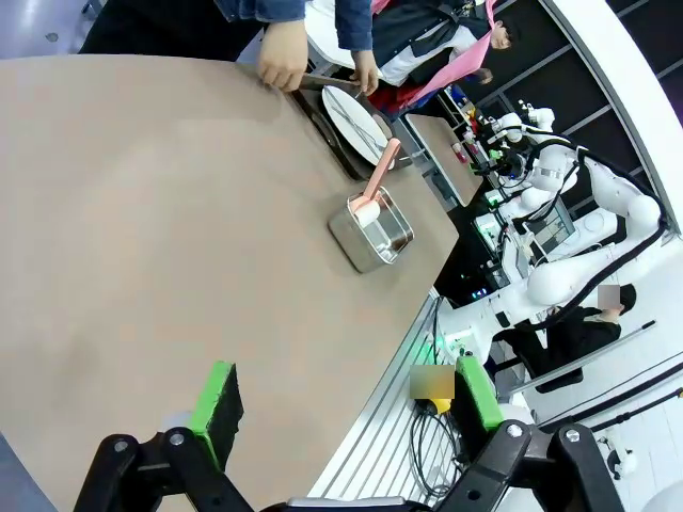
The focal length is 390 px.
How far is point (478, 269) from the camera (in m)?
2.08
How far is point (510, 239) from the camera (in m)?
2.46
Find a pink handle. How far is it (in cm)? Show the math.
Pixel: (392, 146)
Edges: (368, 197), (396, 139)
Apparent size = sqrt((396 - 368)^2 + (197 - 139)^2) = 64 px
Actual size: about 10.7 cm
Distance from the camera = focal length * actual size / apparent size = 390 * 10.7 / 64 = 65.2 cm
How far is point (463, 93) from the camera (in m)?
4.33
